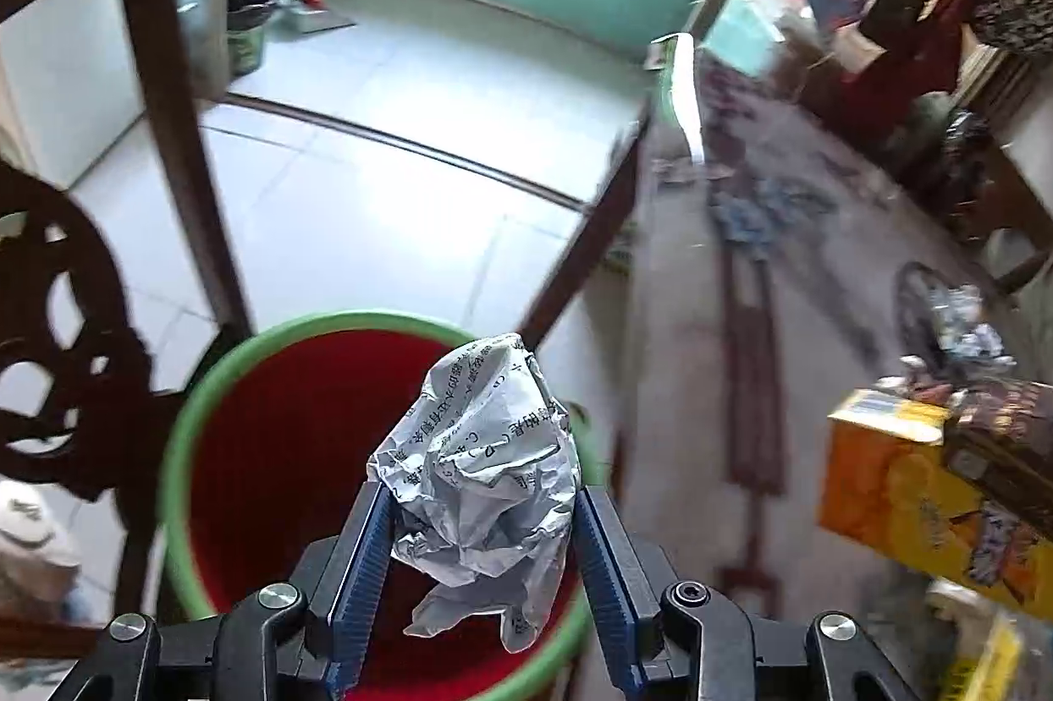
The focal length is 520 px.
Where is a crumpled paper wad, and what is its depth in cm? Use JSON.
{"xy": [481, 470], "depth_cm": 10.6}
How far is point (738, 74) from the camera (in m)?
0.54
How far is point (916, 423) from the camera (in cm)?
14.9
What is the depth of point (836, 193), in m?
0.45
